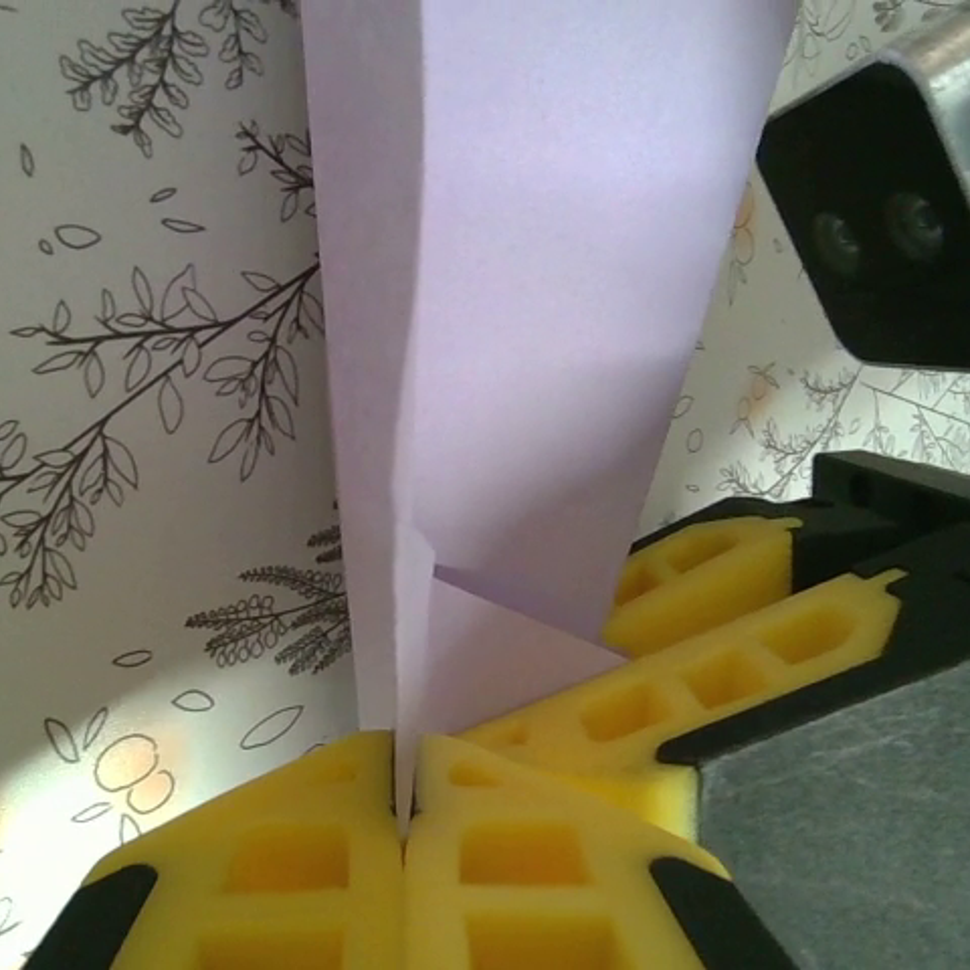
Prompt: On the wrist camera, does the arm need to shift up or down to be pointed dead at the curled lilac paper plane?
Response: Up.

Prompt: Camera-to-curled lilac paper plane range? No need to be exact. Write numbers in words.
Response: Four inches.

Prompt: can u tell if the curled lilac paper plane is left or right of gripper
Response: Right.

